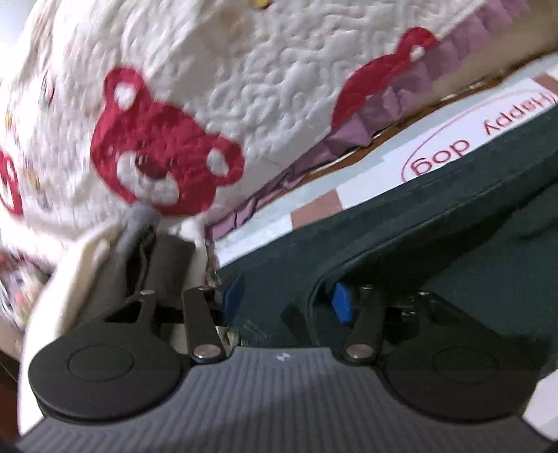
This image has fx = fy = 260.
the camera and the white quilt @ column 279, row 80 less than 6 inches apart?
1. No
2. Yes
1
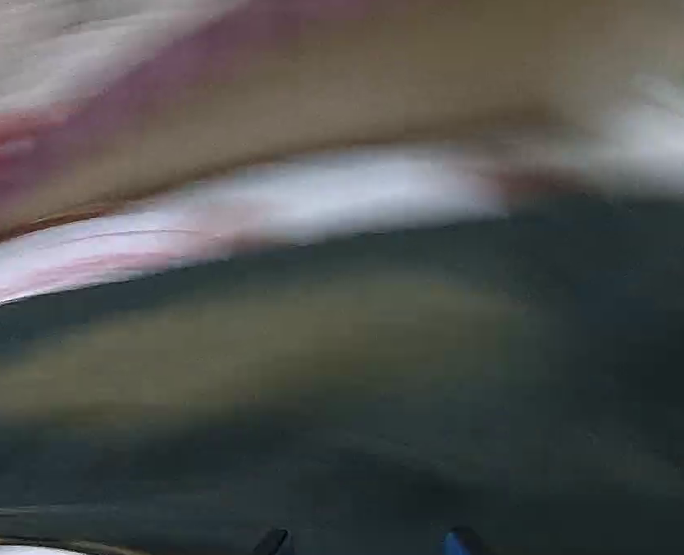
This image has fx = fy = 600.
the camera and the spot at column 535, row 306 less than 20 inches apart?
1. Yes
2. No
1
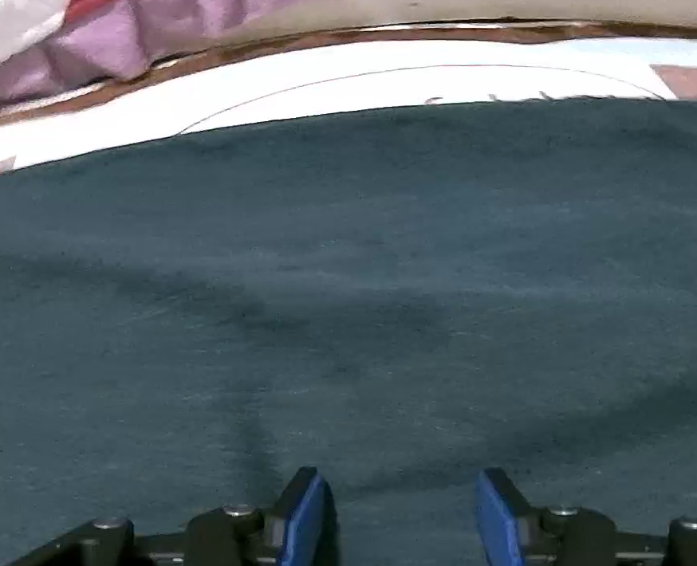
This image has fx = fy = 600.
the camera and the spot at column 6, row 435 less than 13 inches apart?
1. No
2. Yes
2
